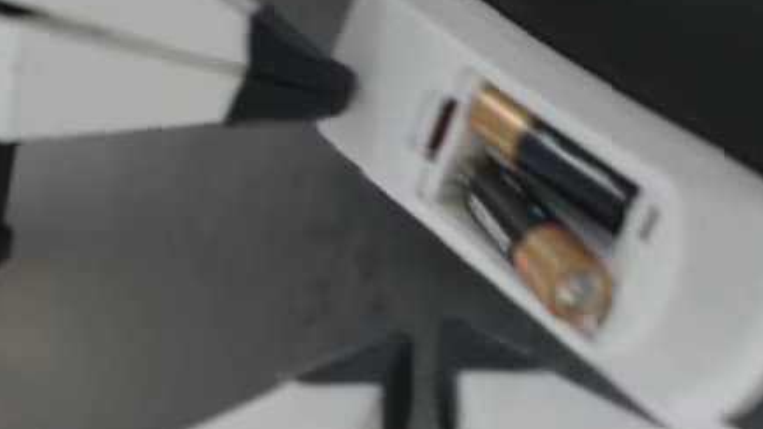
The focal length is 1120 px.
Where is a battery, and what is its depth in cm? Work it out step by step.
Location: (565, 273)
Edges: (514, 267), (557, 224)
Size in pixels = √((557 - 514)² + (267 - 224)²) = 61 px
Physical size ≈ 1.2 cm
Distance = focal length · physical size / size in pixels = 1120 · 1.2 / 61 = 22.0 cm
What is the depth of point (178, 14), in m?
0.235
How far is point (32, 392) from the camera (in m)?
0.485
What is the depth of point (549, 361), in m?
0.262
